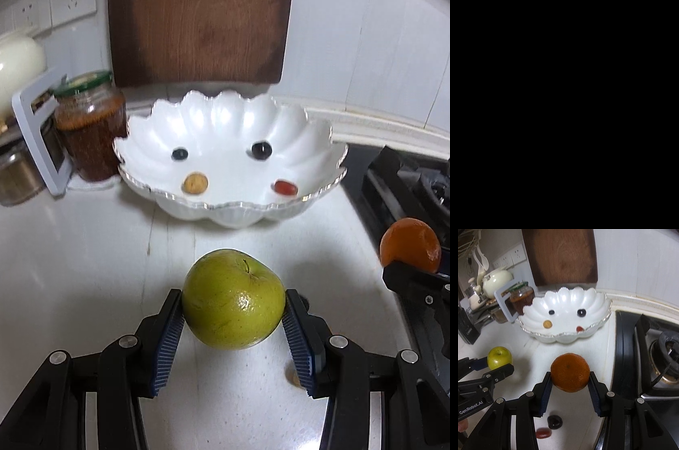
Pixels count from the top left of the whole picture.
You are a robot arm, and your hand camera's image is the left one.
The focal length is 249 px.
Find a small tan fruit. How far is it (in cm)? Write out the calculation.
Position in the image: (194, 183)
Opposite edges: (184, 180), (207, 187)
Apparent span = √((207 − 184)² + (187 − 180)²) = 24 px
True span ≈ 2.8 cm
Depth = focal length × true span / apparent span = 249 × 2.8 / 24 = 29.0 cm
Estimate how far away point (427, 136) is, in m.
0.441
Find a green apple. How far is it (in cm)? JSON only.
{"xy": [233, 298], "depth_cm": 9.3}
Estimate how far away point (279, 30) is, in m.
0.273
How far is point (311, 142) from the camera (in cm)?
32.9
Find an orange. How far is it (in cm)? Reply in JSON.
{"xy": [410, 244], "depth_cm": 12.0}
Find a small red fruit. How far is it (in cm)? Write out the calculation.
Position in the image: (285, 188)
Opposite edges: (273, 185), (297, 191)
Apparent span = √((297 − 273)² + (191 − 185)²) = 25 px
True span ≈ 3.0 cm
Depth = focal length × true span / apparent span = 249 × 3.0 / 25 = 29.9 cm
